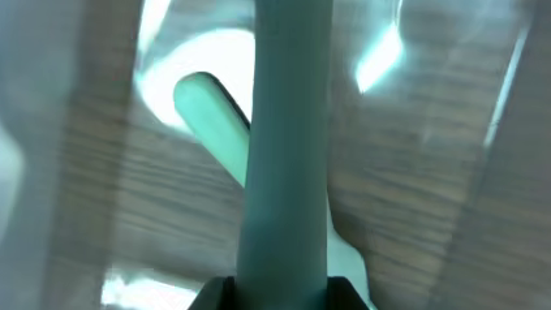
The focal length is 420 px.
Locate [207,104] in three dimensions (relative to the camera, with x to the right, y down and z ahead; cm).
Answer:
(-3.0, -2.2, 18.7)

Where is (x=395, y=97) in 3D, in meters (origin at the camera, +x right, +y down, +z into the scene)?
(0.053, -0.026, 0.185)

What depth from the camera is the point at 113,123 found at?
0.20 meters

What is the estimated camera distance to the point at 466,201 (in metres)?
0.19

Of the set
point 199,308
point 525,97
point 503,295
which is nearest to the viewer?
point 199,308

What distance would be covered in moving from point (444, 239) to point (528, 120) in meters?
0.07

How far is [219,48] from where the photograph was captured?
0.608 ft

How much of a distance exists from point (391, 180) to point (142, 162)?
116 mm

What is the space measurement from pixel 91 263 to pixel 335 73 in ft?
0.50

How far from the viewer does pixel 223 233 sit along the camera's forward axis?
0.20m

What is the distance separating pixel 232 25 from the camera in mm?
183

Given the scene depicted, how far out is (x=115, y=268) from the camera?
21.3 cm

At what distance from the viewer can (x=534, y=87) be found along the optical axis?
7.11 inches

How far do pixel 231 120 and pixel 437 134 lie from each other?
9.2 centimetres

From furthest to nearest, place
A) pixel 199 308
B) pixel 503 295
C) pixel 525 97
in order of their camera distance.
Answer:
1. pixel 503 295
2. pixel 525 97
3. pixel 199 308

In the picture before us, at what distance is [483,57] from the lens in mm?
179

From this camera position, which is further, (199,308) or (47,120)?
(47,120)

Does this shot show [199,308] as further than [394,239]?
No

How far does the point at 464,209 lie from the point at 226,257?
11.5cm

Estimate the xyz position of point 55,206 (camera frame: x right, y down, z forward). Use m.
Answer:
(-0.108, 0.025, 0.207)

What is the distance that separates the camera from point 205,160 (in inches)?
7.79

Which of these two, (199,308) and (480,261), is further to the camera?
(480,261)

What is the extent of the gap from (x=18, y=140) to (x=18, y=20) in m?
0.06
